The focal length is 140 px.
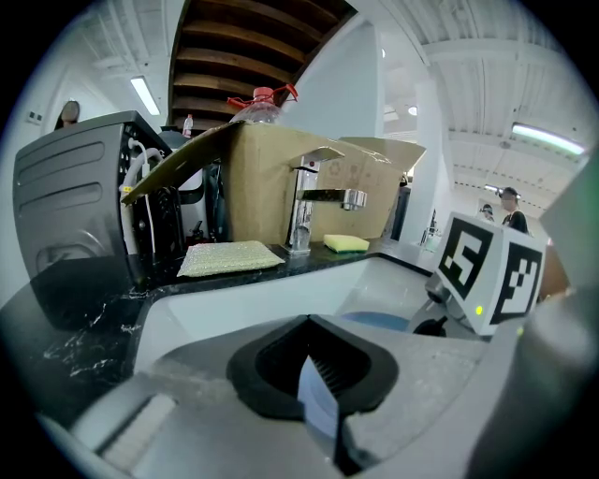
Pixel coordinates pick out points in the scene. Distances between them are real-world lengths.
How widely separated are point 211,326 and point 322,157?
29.3cm

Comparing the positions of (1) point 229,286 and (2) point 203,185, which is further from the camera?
(2) point 203,185

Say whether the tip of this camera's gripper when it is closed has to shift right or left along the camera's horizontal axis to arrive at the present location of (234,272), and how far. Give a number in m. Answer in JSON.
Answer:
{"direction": "left", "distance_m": 0.091}

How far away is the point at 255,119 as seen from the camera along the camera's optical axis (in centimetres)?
30.6

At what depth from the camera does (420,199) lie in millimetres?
1036

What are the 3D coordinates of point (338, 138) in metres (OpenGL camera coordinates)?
(0.249, 0.720, -0.839)

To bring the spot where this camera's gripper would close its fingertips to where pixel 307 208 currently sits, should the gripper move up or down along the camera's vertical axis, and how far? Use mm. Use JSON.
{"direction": "up", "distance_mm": 112}

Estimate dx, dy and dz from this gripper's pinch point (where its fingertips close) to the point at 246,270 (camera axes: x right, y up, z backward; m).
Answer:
(-0.079, 0.017, -0.060)

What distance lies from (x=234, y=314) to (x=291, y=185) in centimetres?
22.5

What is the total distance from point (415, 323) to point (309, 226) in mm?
217

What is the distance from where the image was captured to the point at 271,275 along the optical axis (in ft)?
0.599

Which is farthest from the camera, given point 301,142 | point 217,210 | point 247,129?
point 217,210

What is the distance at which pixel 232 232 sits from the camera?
0.364 m

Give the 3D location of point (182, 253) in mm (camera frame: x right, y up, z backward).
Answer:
(-196, -18, -188)

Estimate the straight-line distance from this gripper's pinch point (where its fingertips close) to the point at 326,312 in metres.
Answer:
0.189

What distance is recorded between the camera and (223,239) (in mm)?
1135

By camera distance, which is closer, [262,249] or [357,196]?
[357,196]

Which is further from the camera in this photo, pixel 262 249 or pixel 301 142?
pixel 301 142

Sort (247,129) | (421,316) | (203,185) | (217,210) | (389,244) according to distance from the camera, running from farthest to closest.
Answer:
(217,210) > (203,185) > (389,244) > (247,129) > (421,316)

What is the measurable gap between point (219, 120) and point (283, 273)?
2158 mm

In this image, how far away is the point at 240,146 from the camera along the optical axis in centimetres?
22.1

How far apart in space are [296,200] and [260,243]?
9.5 cm

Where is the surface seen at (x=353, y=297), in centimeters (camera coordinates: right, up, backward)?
(12.1, -13.3, -31.2)

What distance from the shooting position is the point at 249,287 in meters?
0.174

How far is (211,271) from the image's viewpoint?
0.142 metres

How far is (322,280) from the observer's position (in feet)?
0.811

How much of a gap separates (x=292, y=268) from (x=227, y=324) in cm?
12.0
